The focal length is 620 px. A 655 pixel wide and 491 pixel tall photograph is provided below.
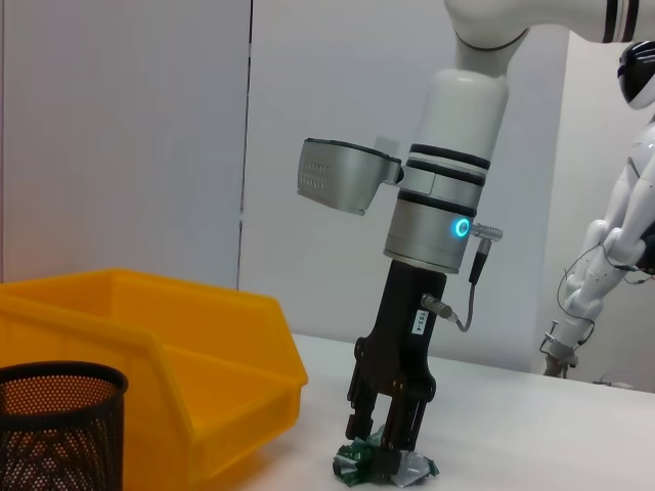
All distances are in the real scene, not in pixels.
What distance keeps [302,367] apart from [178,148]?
0.329 m

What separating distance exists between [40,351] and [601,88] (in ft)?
7.374

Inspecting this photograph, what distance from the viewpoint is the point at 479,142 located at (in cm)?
43.0

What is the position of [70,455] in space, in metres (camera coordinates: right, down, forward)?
(-0.123, 0.103, 0.310)

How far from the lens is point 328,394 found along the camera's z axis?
644 millimetres

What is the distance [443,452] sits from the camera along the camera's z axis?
53.0 cm

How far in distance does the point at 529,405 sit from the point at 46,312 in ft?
1.562

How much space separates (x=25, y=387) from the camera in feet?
1.198

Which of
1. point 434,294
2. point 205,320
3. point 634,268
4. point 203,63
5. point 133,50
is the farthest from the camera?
point 634,268

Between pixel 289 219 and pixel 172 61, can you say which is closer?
pixel 172 61

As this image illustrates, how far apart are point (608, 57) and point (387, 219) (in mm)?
1804

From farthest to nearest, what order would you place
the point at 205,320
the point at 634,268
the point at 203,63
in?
the point at 634,268, the point at 203,63, the point at 205,320

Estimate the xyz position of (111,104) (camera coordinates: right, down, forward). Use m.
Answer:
(-0.199, -0.136, 0.595)

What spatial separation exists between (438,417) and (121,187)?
15.13 inches

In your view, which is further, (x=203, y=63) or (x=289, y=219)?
(x=289, y=219)

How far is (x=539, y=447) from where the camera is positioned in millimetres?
555

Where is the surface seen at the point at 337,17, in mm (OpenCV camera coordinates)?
(21, -294, 799)

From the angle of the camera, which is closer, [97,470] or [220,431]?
[97,470]

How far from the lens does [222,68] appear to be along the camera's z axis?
0.781 metres

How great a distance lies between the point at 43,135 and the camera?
52.2 cm

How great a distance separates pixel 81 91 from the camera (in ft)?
1.825

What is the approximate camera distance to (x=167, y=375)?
1.278ft

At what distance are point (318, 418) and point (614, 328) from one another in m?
2.065
